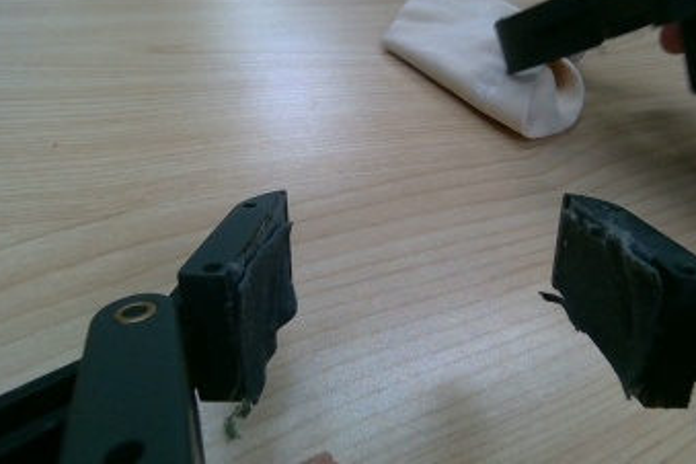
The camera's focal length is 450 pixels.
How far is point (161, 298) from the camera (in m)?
0.07
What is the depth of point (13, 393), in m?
0.06
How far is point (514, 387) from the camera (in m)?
0.12
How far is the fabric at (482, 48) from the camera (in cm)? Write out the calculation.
Actual size ≈ 10.3 cm
Edge pixels: (409, 1), (579, 112)
Size in pixels = √((579 - 409)² + (112 - 1)²) = 203 px
Distance = focal length × actual size / size in pixels = 450 × 10.3 / 203 = 22.8 cm
